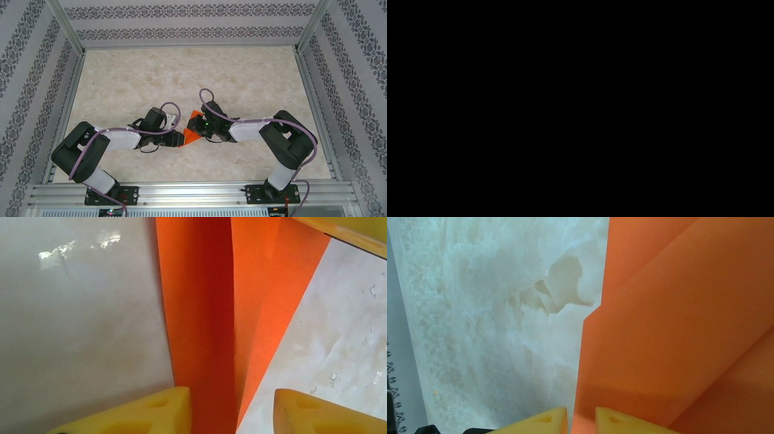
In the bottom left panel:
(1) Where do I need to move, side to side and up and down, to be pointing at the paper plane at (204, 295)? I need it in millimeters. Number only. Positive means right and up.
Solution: [-9, 28]
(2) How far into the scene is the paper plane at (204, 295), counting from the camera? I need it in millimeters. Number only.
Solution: 97
